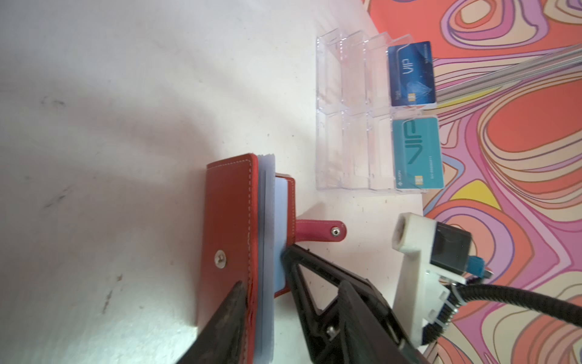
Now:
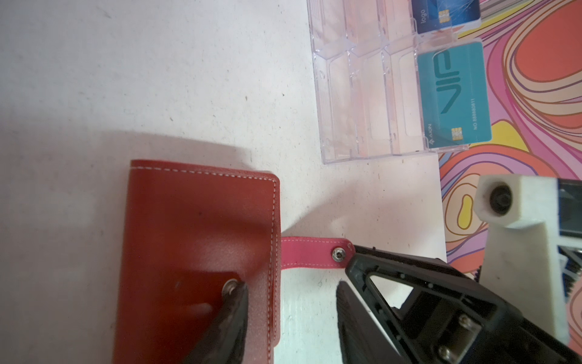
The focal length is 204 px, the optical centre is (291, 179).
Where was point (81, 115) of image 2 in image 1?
[179, 133]
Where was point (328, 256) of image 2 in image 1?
moved
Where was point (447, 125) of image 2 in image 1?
[412, 172]
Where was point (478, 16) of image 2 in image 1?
[435, 100]
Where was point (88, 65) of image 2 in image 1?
[187, 107]
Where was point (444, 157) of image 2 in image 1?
[430, 205]
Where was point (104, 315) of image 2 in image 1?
[169, 253]
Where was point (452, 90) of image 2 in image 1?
[416, 148]
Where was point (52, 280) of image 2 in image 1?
[150, 223]
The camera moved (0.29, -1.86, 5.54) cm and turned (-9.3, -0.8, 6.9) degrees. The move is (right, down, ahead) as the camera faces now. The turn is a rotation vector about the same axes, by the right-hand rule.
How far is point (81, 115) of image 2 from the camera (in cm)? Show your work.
Same point in image 1: (179, 133)
Lens distortion: small
Corrected for the turn = (179, 133) rotated by (9.3, 0.8, -6.9) degrees = (171, 112)
Disparity in x = 171 - 81 = 90 px
Pixels from centre = 171 - 291 = -120 px
Depth = (focal length * move right - pixels from centre * move ahead) / disparity = (204 * 0.29 - (-120) * 5.54) / 90 = (59.16 - (-664.8)) / 90 = 723.96 / 90 = 8.0 cm
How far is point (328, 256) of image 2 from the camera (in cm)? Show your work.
Same point in image 1: it moved, so can't triangulate
Depth: about 14.2 cm
